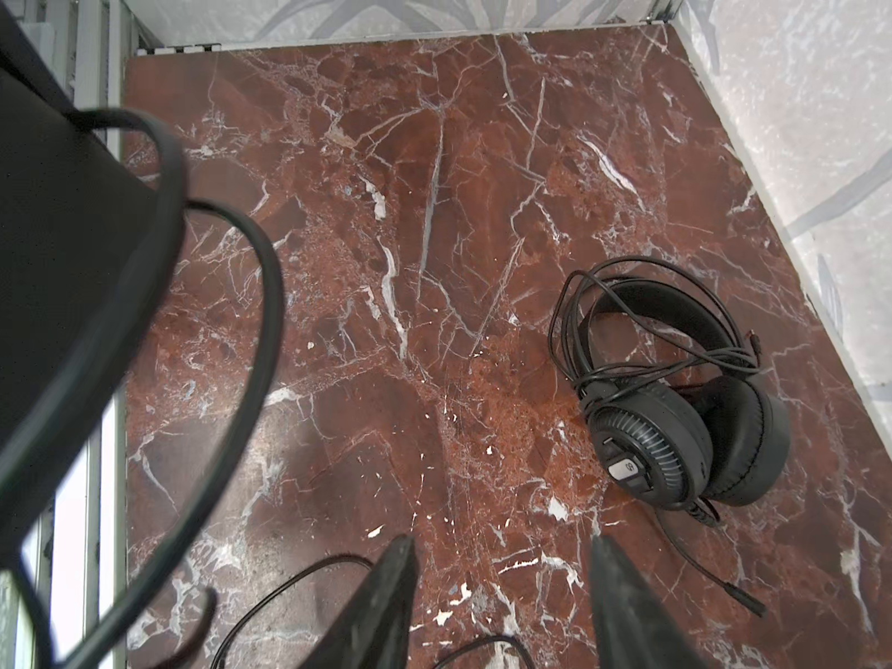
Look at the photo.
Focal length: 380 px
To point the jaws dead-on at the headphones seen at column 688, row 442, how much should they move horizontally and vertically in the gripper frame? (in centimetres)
13.9cm right, 9.7cm down.
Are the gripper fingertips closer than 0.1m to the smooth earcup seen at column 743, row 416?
No.
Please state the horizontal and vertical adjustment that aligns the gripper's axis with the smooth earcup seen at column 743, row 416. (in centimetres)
19.4cm right, 9.6cm down.
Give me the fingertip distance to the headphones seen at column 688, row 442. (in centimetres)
22.3cm.
